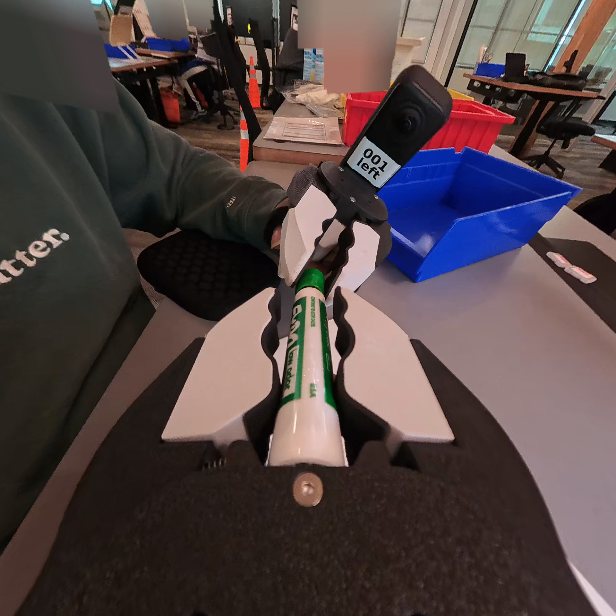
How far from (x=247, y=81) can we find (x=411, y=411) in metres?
5.435

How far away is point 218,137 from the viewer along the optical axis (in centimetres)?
332.6

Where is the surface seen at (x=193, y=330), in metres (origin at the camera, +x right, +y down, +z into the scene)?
(-0.122, 0.025, 0.277)

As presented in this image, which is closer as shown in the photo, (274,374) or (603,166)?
(274,374)

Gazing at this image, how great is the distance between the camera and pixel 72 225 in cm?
21.1

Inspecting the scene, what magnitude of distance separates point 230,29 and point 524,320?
4844 mm

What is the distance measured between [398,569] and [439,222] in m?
0.552

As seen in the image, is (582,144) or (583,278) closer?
(583,278)

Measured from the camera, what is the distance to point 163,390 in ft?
0.242

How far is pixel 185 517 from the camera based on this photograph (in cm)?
4.6

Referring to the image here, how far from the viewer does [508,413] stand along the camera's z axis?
0.787ft

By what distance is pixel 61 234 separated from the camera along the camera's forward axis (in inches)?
8.02

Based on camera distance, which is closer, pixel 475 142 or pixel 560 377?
pixel 560 377

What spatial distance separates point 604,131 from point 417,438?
7309 millimetres

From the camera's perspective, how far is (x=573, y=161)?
11.867 ft

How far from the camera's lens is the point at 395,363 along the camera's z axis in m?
0.082

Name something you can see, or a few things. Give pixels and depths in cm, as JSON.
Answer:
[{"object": "green dry-erase marker", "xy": [306, 383], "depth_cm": 7.3}, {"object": "red bin", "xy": [466, 123], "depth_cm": 65.4}]

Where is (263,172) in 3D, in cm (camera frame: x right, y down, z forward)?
(-10.3, -31.5, 60.2)
